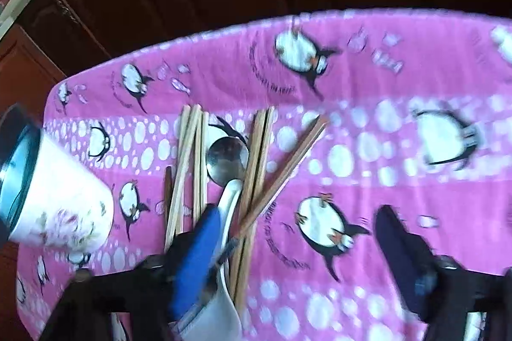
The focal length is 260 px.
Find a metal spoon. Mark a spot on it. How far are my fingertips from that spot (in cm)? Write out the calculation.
Where the fingertips would meet: at (295, 214), depth ≈ 12.9 cm
Metal spoon: at (227, 155), depth ≈ 21.6 cm
Ahead = object depth − fingertip depth = 21.6 − 12.9 = 8.7 cm
Right of the fingertips ≈ -5.6 cm
Down from the fingertips ≈ -2.5 cm
Straight-line distance = √(ahead² + right² + down²) = √(8.7² + (-5.6)² + (-2.5)²) = 10.6 cm
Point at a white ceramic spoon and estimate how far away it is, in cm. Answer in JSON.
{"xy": [215, 332], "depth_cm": 14.7}
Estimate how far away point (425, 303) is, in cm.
6.1
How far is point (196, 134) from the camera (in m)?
0.23
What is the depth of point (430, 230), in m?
0.16
